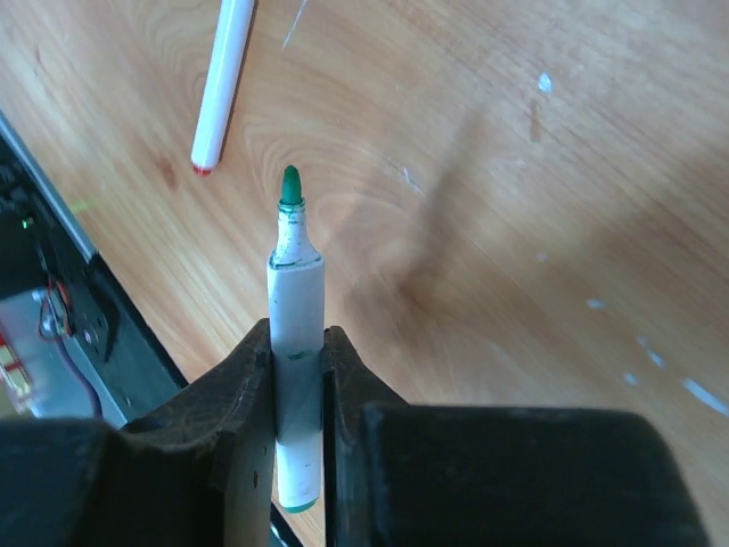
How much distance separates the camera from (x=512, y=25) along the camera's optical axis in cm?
10.1

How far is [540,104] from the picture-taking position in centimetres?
10.3

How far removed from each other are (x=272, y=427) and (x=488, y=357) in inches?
2.34

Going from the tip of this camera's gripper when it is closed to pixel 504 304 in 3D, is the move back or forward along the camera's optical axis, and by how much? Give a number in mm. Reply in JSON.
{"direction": "back", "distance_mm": 23}

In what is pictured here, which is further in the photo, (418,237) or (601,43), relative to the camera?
(418,237)

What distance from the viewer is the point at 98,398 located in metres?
0.398

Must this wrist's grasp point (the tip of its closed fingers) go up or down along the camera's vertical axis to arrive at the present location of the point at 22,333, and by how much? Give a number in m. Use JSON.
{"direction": "down", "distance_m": 0.055}

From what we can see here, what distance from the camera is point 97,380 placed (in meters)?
0.388

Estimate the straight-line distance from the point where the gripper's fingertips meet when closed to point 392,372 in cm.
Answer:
3.4

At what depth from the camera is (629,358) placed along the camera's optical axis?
0.110 m

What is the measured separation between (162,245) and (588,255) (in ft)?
0.642

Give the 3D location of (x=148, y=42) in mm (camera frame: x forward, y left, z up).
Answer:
(183, 84, 90)

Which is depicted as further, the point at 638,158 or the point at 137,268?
the point at 137,268

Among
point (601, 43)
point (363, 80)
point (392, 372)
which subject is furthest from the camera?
point (392, 372)

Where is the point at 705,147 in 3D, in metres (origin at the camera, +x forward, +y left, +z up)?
(0.089, -0.058, 0.022)

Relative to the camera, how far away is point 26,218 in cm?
32.4

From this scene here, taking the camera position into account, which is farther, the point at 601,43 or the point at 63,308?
the point at 63,308

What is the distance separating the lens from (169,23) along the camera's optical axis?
6.70 inches

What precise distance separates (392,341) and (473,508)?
124mm

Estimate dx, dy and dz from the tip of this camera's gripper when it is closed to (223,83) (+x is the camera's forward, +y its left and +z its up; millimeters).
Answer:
(8, 27, 79)

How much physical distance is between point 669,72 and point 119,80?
207 mm

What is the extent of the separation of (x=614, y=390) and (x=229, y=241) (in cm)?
14.2

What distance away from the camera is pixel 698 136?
8.9cm

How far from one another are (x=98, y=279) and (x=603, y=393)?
298 mm

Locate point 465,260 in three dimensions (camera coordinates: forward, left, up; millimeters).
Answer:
(127, -25, 3)

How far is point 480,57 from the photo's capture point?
0.351 feet

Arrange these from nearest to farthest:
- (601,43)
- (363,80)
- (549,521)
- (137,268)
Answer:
1. (549,521)
2. (601,43)
3. (363,80)
4. (137,268)
